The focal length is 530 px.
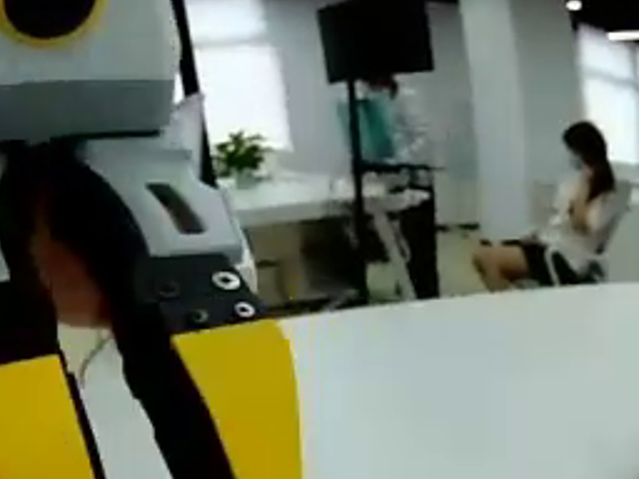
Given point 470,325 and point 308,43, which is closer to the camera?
point 470,325

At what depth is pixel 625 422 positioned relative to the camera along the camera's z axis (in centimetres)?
48.9

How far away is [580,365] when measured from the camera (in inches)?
24.67

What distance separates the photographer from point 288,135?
4.805 metres

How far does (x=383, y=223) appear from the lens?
2.478 m

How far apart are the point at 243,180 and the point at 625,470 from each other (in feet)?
10.231

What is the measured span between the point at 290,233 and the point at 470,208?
2729 mm

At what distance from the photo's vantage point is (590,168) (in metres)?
2.165

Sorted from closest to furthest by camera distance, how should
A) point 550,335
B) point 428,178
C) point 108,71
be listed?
point 108,71
point 550,335
point 428,178

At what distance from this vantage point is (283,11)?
15.237 feet

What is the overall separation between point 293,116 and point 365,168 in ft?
9.770

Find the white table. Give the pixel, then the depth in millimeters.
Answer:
[510, 417], 506 millimeters

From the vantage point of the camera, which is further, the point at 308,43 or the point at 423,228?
the point at 308,43

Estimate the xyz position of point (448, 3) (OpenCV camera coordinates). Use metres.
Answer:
(1.352, -2.467, 4.902)

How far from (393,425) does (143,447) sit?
0.250 metres

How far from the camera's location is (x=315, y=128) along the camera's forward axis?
4.852 metres

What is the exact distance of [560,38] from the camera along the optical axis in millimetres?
3944

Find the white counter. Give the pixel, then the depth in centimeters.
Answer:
(460, 455), 44.4 centimeters

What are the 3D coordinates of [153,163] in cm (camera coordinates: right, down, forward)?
(-4.0, -2.1, 12.8)
